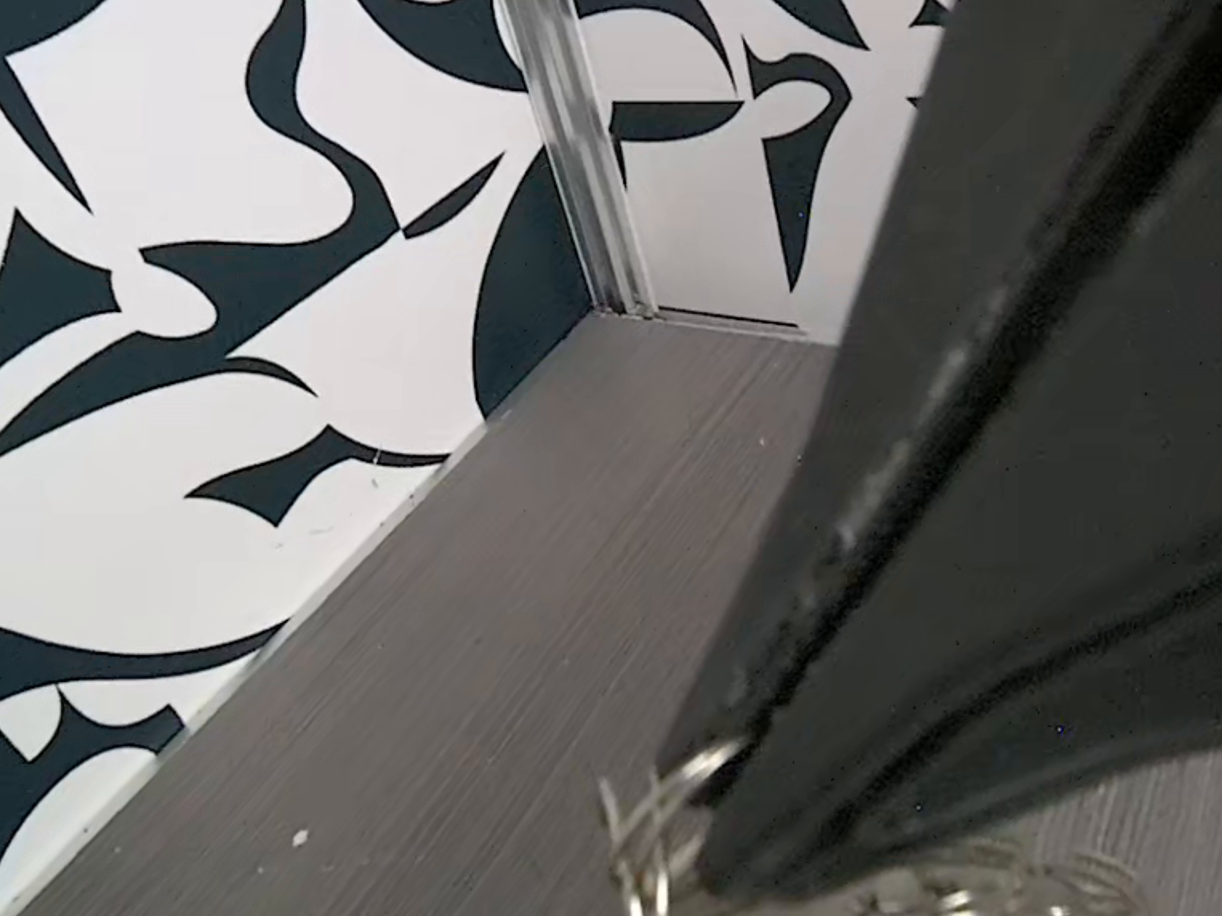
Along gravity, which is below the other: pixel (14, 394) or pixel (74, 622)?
pixel (74, 622)
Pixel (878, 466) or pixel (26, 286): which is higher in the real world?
pixel (878, 466)
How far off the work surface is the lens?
374 mm
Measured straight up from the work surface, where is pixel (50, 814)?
0 mm
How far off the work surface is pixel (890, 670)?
317 mm
